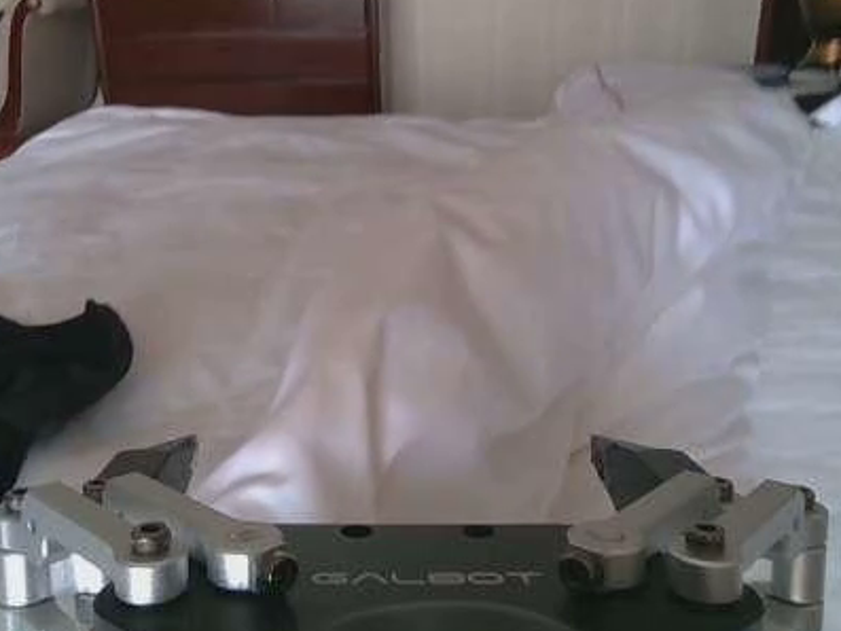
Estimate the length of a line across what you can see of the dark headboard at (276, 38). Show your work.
Physical span: about 112.9 cm
Endpoints: (96, 38), (378, 38)
Apparent span = 378 - 96 = 282 px
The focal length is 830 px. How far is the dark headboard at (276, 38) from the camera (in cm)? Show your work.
Depth = focal length * physical span / apparent span = 830 * 112.9 / 282 = 332.3 cm
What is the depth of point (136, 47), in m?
3.304
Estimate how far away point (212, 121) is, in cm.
175.8
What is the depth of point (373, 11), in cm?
315.5
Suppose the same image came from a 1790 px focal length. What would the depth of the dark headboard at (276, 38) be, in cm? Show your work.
Depth = focal length * physical span / apparent span = 1790 * 112.9 / 282 = 716.6 cm
